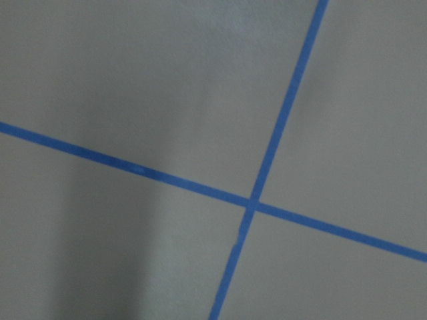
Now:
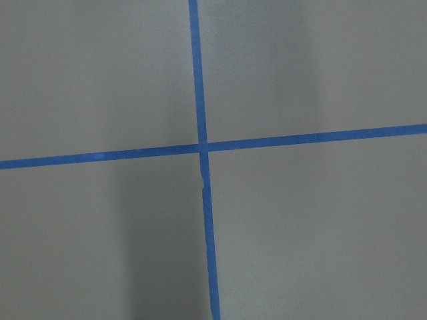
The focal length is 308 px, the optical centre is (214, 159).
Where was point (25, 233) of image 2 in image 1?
[20, 218]
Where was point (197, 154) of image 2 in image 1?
[244, 208]
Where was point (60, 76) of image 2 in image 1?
[128, 61]
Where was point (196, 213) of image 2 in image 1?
[217, 265]
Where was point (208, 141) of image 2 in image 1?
[260, 200]
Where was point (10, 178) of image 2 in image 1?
[23, 150]
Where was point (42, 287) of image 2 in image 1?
[18, 282]
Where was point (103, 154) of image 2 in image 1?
[143, 168]
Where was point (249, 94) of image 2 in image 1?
[319, 170]
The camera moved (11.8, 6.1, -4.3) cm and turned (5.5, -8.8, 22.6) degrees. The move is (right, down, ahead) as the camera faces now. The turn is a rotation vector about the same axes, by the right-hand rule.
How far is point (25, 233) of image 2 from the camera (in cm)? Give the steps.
Match in image 1: (20, 218)
Lens distortion: small
Without the rotation = (20, 218) rotated by (-5.5, 8.8, -22.6) degrees = (115, 302)
Disparity in x = 115 - 25 = 90 px
Pixels from centre = 115 - 214 = -99 px
Depth = (focal length * move right - pixels from centre * move ahead) / disparity = (308 * 11.8 - (-99) * (-4.3)) / 90 = (3634.4 - 425.7) / 90 = 3208.7 / 90 = 35.7 cm
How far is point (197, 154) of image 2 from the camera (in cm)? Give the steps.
Match in image 1: (244, 208)
Lens distortion: small
Without the rotation = (244, 208) rotated by (-5.5, 8.8, -22.6) degrees = (316, 214)
Disparity in x = 316 - 197 = 119 px
Pixels from centre = 316 - 214 = 102 px
Depth = (focal length * move right - pixels from centre * move ahead) / disparity = (308 * 11.8 - 102 * (-4.3)) / 119 = (3634.4 - (-438.6)) / 119 = 4073 / 119 = 34.2 cm
